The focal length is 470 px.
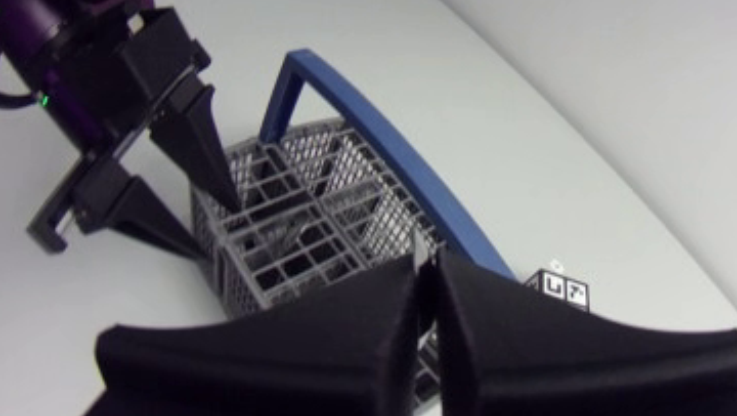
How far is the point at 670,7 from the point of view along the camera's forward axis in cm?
52.1

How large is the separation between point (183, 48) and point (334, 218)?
0.158 m

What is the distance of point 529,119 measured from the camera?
2.263 ft

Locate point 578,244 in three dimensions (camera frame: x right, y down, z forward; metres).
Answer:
(0.266, 0.053, 0.554)

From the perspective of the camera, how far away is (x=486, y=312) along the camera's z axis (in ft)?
0.214

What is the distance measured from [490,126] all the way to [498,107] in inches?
2.13

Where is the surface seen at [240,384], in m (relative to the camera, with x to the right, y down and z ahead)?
(-0.012, 0.017, 0.040)

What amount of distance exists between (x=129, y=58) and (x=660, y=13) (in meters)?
0.675

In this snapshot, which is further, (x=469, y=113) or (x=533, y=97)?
(x=533, y=97)

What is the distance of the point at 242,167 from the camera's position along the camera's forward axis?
0.337 m

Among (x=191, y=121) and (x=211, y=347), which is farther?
(x=191, y=121)

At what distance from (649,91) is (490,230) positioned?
35.5 cm

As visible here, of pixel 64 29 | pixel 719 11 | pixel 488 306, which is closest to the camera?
pixel 488 306

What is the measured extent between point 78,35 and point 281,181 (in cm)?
17.7

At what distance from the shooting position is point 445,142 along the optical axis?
595 mm

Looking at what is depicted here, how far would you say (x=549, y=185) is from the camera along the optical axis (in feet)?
1.992

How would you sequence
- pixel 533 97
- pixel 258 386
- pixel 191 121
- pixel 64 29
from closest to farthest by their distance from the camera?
pixel 258 386, pixel 64 29, pixel 191 121, pixel 533 97

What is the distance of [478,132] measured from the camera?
0.632 metres

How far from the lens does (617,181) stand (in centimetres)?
66.7

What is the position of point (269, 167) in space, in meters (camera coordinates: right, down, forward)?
(-0.075, -0.029, 0.343)

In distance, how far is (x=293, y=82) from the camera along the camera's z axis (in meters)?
0.300

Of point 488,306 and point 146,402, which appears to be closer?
point 146,402

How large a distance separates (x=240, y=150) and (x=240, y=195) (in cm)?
3.4
